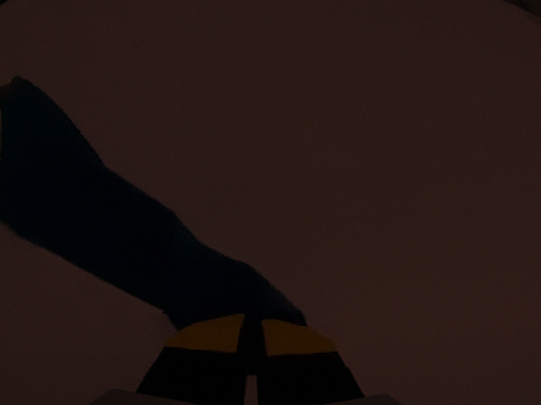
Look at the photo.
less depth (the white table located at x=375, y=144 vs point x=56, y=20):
the white table located at x=375, y=144
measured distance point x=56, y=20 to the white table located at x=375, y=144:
60.1 centimeters
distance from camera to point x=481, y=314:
18.5 centimeters
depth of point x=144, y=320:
17.9 centimeters
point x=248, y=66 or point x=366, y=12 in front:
point x=248, y=66
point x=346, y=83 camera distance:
31.2 centimeters
